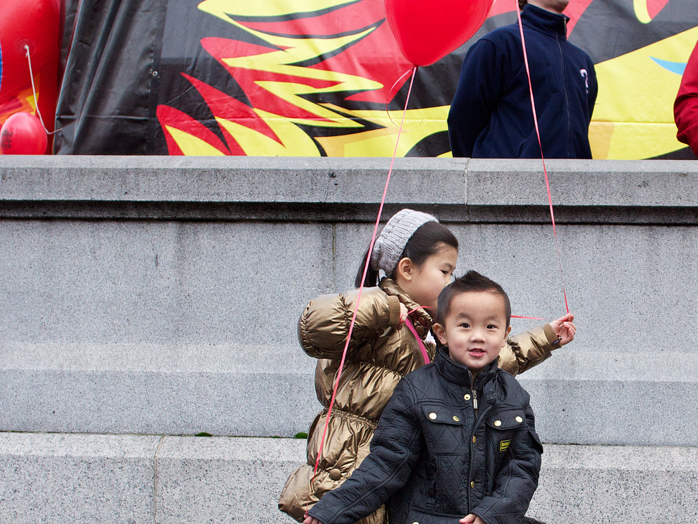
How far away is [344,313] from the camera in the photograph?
307 centimetres

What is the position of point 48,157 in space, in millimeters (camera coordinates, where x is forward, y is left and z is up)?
(4639, 1260, 436)

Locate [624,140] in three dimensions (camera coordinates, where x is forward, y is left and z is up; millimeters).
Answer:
(6900, -1732, 761)

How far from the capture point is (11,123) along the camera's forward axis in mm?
7602

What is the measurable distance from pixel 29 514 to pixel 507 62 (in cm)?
277

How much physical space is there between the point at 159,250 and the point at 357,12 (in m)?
3.15

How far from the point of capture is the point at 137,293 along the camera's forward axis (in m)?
4.59

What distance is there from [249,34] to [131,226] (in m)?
2.91

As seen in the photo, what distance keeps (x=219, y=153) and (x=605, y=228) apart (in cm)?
326

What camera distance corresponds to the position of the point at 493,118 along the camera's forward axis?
494 centimetres

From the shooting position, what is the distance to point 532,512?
412 centimetres

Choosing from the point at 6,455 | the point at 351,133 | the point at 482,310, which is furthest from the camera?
the point at 351,133

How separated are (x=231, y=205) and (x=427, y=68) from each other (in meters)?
2.91

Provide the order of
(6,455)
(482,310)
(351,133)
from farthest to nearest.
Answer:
(351,133)
(6,455)
(482,310)

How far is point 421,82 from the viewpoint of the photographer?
7064 mm

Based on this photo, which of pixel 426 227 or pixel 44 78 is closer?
pixel 426 227

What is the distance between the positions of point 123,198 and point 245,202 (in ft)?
1.68

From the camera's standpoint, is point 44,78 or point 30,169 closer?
point 30,169

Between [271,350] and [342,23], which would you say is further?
[342,23]

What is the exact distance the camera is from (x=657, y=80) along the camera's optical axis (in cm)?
699

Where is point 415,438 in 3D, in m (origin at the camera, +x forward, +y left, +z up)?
(2.92, -0.18, -0.47)

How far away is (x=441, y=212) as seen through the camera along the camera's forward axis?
14.8ft

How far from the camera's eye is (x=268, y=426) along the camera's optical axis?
14.4 feet
